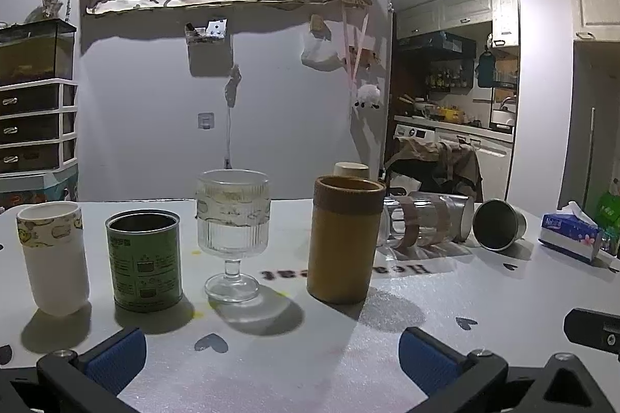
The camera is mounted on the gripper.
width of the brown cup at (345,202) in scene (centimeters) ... 7
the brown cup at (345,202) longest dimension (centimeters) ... 13
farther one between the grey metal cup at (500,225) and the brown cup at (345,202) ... grey metal cup
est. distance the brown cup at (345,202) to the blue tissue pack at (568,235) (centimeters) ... 48
